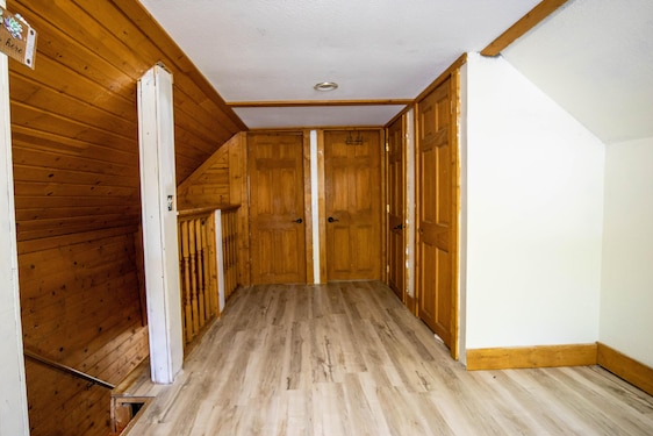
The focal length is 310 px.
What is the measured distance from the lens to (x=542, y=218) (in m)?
2.12

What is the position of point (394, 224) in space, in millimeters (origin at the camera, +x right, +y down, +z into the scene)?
(803, 79, 3811)

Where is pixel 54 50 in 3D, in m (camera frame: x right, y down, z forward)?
(-1.16, -0.71, 1.28)

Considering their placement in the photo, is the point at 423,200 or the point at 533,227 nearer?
the point at 533,227

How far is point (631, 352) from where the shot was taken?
2006mm

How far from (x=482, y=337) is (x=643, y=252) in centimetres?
104

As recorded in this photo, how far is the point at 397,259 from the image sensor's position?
369 centimetres

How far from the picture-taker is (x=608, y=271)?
214 cm

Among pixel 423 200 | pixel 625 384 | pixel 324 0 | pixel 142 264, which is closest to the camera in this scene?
pixel 324 0

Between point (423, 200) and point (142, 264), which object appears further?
point (142, 264)

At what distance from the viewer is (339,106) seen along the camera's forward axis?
9.96 ft

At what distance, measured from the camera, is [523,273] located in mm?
2133

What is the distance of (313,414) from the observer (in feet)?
5.56

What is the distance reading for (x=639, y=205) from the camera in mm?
1946

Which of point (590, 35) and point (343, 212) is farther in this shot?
point (343, 212)

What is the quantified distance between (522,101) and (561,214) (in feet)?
2.57

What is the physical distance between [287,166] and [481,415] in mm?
3248

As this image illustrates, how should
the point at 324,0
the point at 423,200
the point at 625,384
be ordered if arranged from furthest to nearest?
1. the point at 423,200
2. the point at 625,384
3. the point at 324,0

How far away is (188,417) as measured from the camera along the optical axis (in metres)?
1.66

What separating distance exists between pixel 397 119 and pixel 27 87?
10.3 feet

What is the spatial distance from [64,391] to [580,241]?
4371mm

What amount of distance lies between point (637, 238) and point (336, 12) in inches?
85.6

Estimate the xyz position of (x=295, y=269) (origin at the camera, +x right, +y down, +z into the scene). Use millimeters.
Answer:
(-426, 684, 4241)
